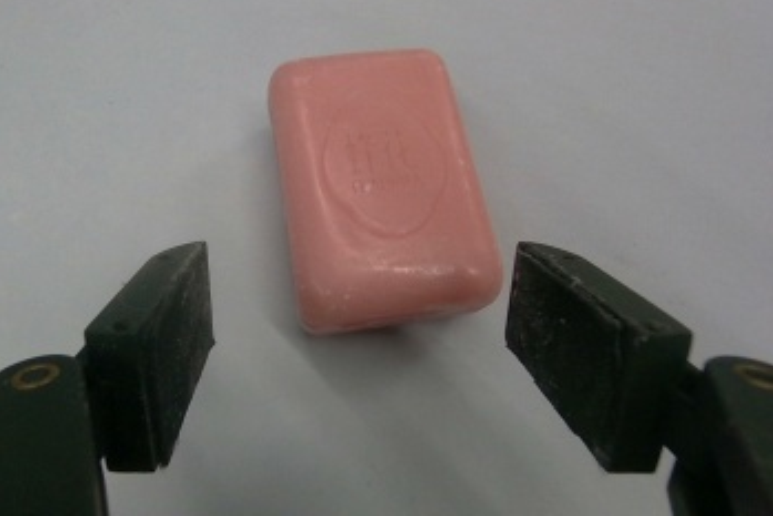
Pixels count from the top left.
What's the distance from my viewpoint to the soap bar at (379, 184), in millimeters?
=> 121 millimeters
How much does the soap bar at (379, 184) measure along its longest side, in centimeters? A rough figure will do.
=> 7 centimeters
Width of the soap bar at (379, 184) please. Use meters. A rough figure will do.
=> 0.05 meters
